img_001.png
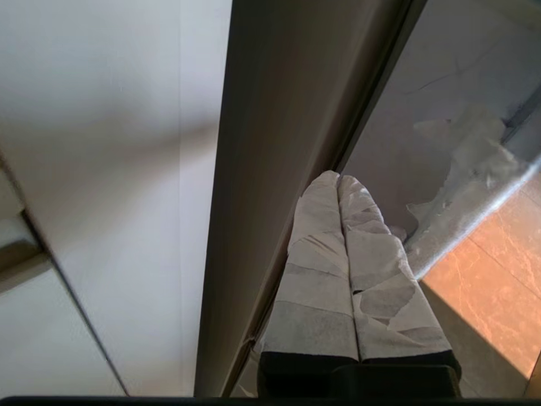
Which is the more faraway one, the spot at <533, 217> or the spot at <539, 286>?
the spot at <533, 217>
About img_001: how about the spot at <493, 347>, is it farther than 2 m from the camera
no
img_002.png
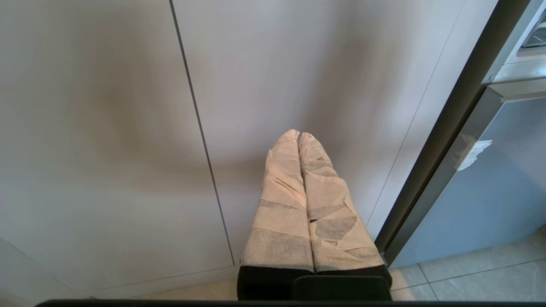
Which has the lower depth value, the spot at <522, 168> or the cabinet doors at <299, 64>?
the cabinet doors at <299, 64>
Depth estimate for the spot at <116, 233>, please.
0.65 m
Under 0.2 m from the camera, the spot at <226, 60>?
no
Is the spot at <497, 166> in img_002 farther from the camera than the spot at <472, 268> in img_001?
no
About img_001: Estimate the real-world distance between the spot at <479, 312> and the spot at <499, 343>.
0.12 m
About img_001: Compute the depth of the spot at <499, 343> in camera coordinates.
1.24 m
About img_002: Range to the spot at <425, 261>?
1.03 m
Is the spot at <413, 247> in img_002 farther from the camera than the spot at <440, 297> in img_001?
no
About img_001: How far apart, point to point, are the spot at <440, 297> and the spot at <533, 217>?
0.74 m
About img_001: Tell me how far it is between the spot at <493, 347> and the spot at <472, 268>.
0.31 m
